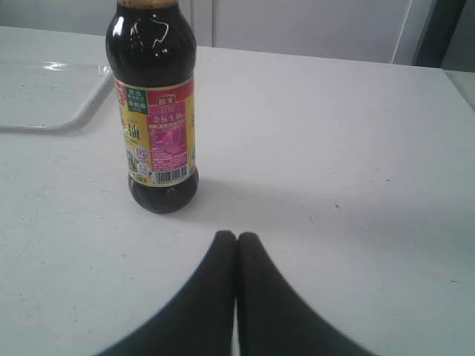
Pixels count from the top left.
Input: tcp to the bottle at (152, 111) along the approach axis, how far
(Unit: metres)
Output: 0.16 m
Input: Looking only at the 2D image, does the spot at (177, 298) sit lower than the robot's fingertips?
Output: yes
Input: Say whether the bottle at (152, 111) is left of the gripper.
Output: yes
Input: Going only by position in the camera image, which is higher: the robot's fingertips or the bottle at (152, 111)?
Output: the bottle at (152, 111)
